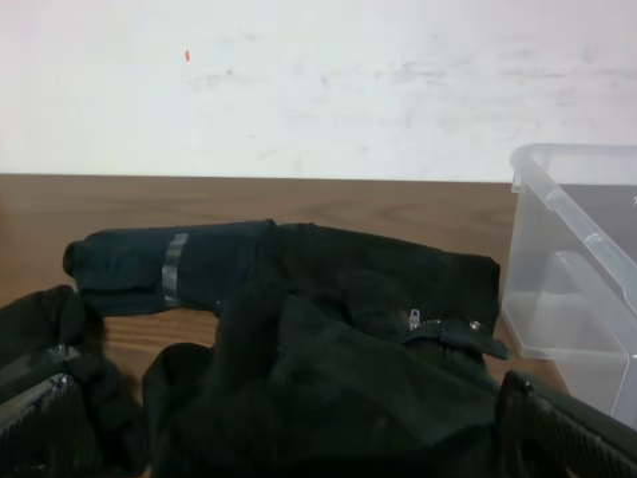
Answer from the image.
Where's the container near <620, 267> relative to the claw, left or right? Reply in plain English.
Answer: For alignment with the container near <620, 267>, the direction of travel is right.
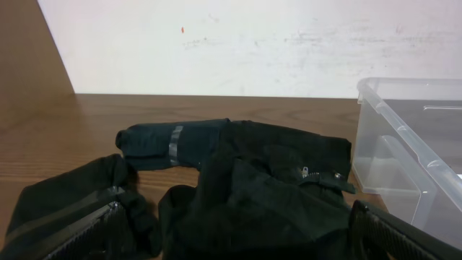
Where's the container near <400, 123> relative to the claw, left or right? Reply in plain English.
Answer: For alignment with the container near <400, 123>, the direction of travel is right.
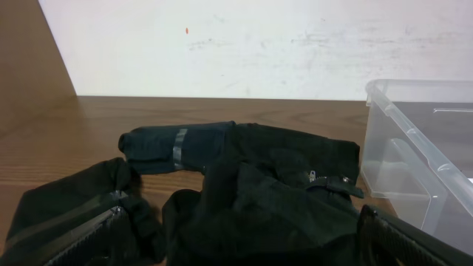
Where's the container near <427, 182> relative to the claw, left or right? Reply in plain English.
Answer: For alignment with the container near <427, 182>, the direction of travel is right.
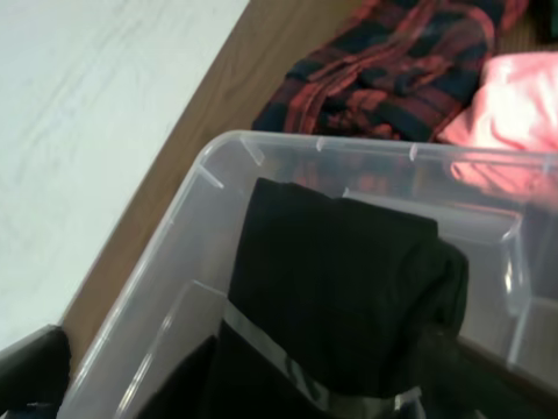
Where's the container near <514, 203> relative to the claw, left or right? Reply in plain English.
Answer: For alignment with the container near <514, 203>, the direction of travel is right.
